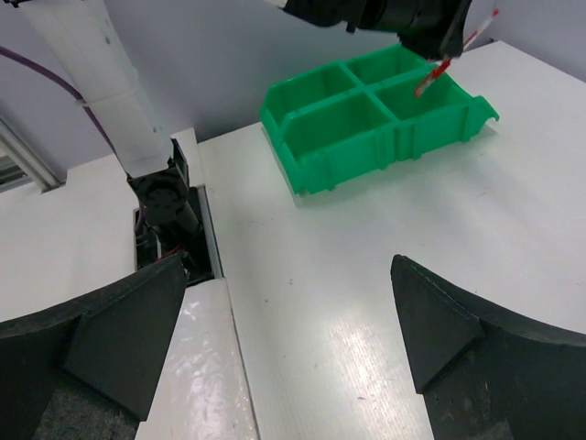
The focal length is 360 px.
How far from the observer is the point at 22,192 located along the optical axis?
0.721 m

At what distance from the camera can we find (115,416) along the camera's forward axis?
0.312 ft

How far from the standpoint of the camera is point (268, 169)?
632 millimetres

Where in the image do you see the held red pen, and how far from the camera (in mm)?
[438, 70], 520 mm

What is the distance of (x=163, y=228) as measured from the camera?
1.622 ft

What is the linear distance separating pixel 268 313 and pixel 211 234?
170 mm

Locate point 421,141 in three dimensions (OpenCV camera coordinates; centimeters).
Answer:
(18.8, -11.8, 55.8)

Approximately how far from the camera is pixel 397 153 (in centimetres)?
56.2

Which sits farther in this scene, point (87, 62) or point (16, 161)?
point (16, 161)

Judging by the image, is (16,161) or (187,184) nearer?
(187,184)

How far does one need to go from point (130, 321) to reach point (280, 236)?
1.386ft

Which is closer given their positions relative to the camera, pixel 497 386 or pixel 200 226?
pixel 497 386

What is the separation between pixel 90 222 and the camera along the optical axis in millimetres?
619

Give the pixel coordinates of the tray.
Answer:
(367,124)

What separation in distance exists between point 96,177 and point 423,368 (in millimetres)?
753

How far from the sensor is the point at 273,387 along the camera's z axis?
386mm

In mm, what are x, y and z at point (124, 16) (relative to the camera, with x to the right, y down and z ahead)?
(-289, -329, 583)

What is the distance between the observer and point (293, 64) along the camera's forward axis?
72.6 centimetres

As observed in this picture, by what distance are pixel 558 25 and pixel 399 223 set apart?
1.718 ft
